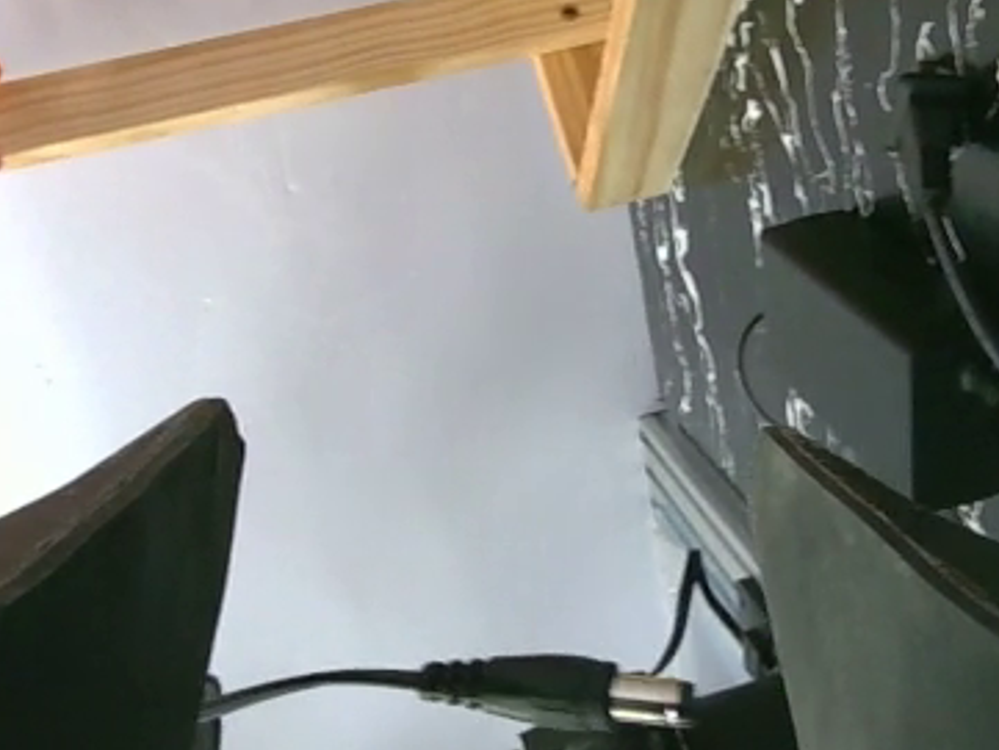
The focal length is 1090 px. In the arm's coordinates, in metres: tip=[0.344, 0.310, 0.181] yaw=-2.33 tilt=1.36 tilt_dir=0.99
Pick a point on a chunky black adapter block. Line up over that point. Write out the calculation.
Chunky black adapter block: pixel (878, 352)
Spot straight below the gripper: right of the image
Gap right in the image ≈ -0.063 m
Gap up in the image ≈ -0.146 m
Image right, in the arm's axes = (cos(yaw), sin(yaw)) = (cos(-2.33), sin(-2.33)) = (-0.688, -0.725)
Image up, in the arm's axes = (-sin(yaw), cos(yaw)) = (0.725, -0.688)
Move = gap right × image right + gap up × image up = -0.063 × (-0.688, -0.725) + (-0.146) × (0.725, -0.688) = (-0.063, 0.146) m
New position = tip + move = (0.344, 0.310) + (-0.063, 0.146) = (0.281, 0.456) m
Distance to move = √((-0.063)² + 0.146²) = 0.159 m
Lined up already (within 0.02 m)? 0.159 ≥ 0.02, so no
